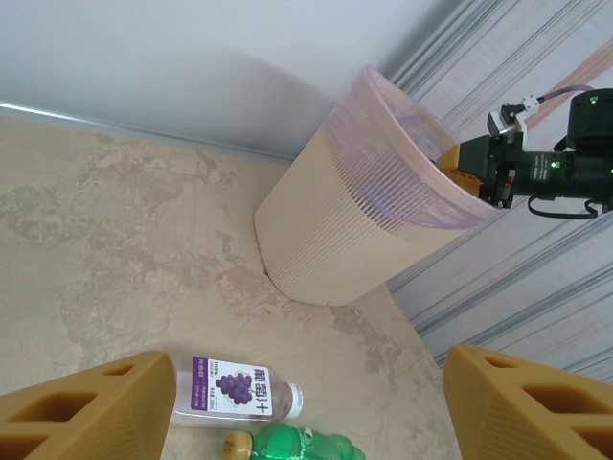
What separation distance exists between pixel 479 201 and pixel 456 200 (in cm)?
3.0

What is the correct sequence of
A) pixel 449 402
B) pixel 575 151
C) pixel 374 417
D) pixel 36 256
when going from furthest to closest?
pixel 374 417
pixel 575 151
pixel 36 256
pixel 449 402

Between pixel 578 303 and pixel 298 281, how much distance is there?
1.680 feet

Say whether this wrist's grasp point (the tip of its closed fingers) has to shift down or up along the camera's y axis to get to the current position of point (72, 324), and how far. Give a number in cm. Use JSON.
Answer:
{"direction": "down", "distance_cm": 6.0}

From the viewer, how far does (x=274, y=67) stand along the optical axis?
73.5cm

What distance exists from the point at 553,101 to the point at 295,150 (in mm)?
576

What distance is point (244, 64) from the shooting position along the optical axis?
2.292 ft

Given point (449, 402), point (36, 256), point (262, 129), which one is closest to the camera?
point (449, 402)

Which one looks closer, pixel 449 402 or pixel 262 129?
pixel 449 402

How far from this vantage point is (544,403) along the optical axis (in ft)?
0.232

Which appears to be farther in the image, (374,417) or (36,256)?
(374,417)

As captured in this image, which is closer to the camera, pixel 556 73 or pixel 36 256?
pixel 36 256

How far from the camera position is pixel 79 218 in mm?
439

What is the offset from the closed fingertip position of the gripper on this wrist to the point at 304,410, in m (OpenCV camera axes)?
(0.001, 0.198, 0.379)

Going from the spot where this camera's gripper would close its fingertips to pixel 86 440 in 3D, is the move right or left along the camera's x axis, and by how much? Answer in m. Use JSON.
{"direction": "left", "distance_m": 0.036}

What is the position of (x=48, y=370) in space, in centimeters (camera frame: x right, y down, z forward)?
(-22.5, 12.6, 32.6)

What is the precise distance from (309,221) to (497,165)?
0.250 m

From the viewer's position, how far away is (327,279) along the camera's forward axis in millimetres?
545

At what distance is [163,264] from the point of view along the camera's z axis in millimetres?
476

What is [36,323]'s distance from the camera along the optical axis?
34.3 centimetres

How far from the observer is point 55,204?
429 mm

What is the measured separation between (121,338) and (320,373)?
0.901 feet

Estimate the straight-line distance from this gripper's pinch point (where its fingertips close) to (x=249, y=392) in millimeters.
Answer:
334

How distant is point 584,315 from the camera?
0.654 metres

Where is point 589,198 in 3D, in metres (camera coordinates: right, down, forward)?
(0.344, -0.034, 0.442)

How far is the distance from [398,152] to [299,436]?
1.041ft

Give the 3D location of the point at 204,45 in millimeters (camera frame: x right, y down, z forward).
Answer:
(-166, -307, 626)
